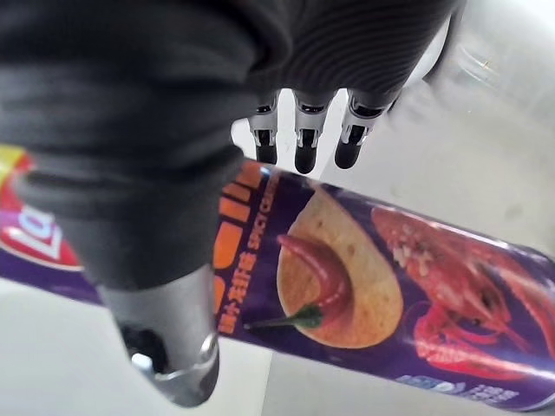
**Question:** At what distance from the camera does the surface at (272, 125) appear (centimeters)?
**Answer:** 14.5

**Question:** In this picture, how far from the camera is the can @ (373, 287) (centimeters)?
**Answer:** 8.8

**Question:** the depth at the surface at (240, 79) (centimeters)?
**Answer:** 5.0

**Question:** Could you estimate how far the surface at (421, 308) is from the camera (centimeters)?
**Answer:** 8.8

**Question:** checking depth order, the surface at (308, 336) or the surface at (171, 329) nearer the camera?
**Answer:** surface at (171, 329)

